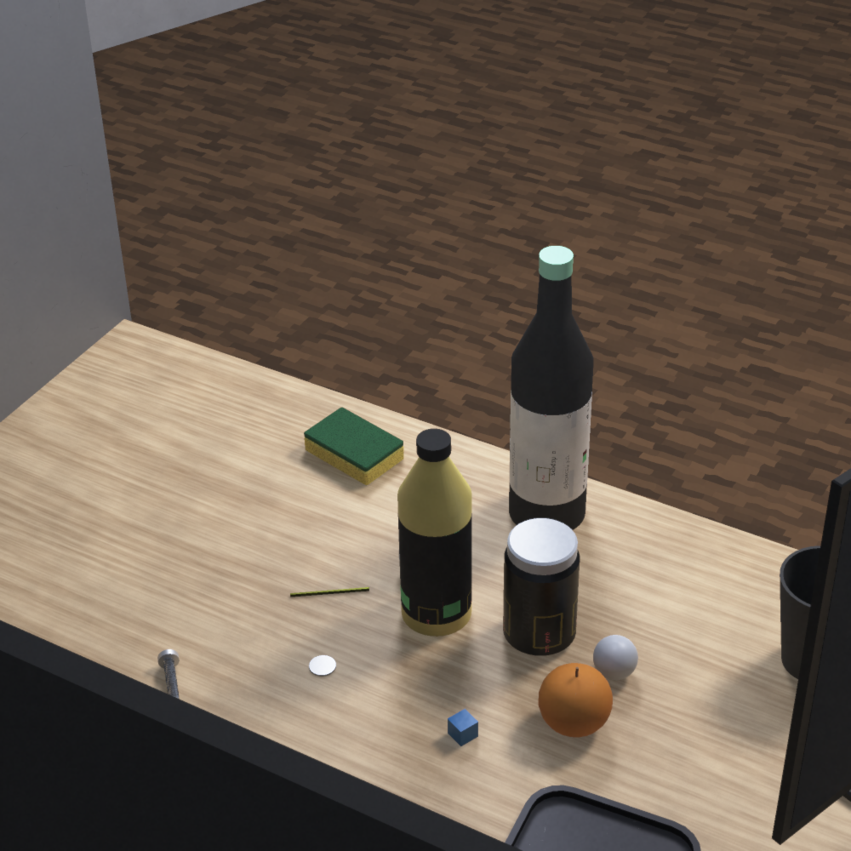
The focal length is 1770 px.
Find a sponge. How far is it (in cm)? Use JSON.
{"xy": [354, 446], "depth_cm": 179.9}
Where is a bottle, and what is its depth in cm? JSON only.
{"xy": [551, 404], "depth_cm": 162.4}
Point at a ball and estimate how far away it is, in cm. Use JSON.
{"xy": [615, 657], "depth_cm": 155.1}
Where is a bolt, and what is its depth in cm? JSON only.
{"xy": [169, 665], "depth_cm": 158.0}
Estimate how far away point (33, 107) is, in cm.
177.1
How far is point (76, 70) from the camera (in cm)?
181.2
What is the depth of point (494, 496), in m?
1.773
